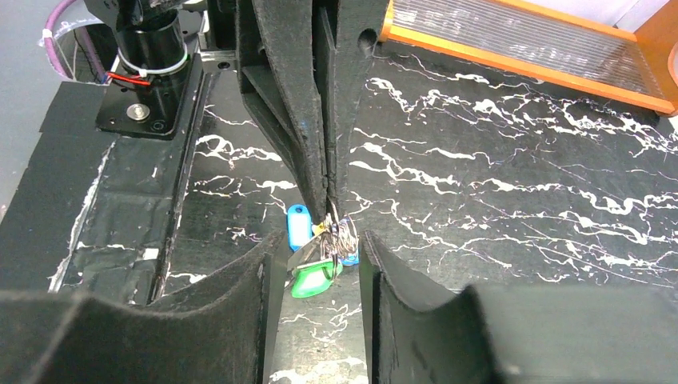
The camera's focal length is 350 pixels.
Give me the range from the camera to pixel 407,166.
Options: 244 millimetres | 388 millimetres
388 millimetres

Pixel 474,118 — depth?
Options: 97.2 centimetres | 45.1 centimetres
45.1 centimetres

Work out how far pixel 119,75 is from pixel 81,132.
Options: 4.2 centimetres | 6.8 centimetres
6.8 centimetres

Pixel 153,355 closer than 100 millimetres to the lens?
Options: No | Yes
Yes

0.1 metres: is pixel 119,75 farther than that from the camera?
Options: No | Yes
Yes

